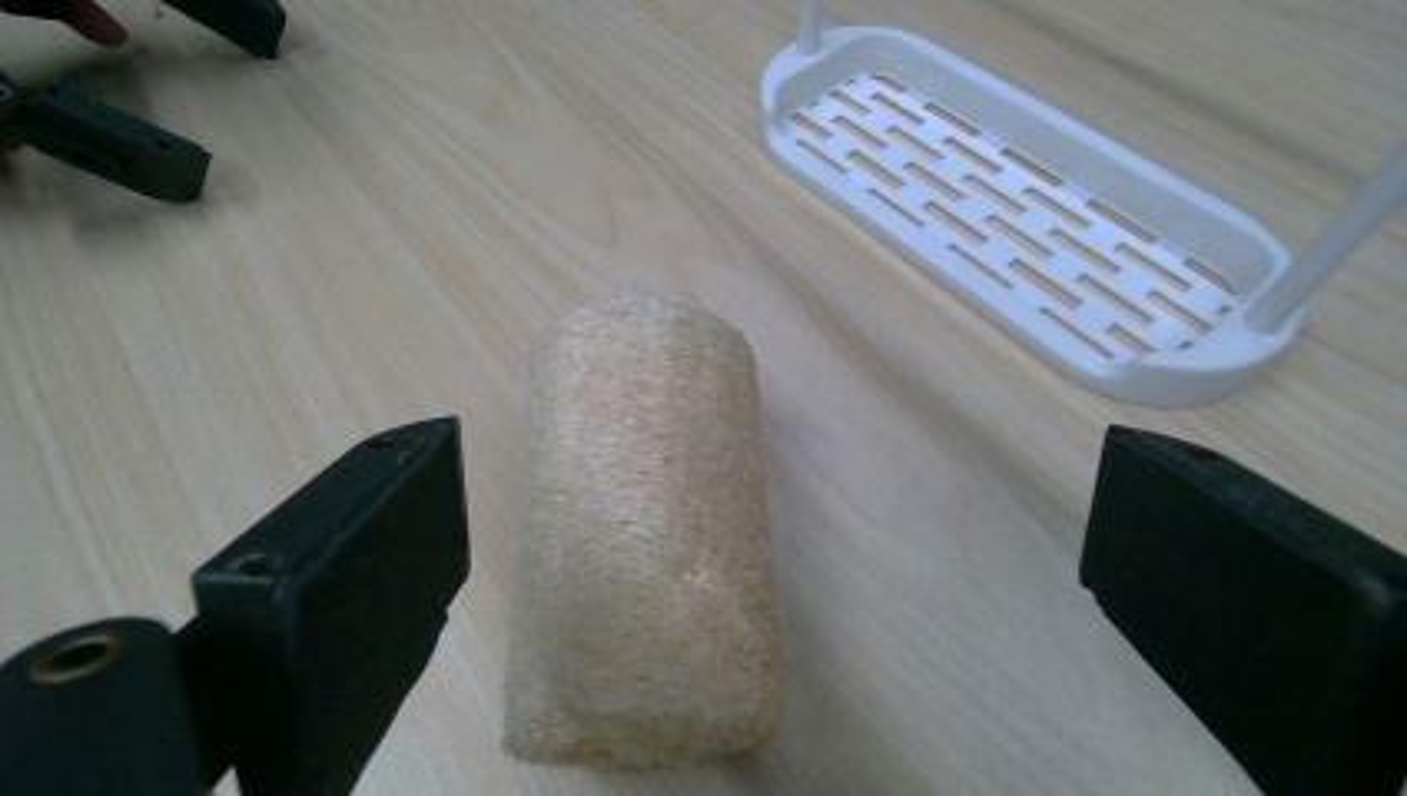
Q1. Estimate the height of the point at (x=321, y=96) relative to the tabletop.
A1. Around 0 centimetres

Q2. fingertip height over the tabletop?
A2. Around 6 centimetres

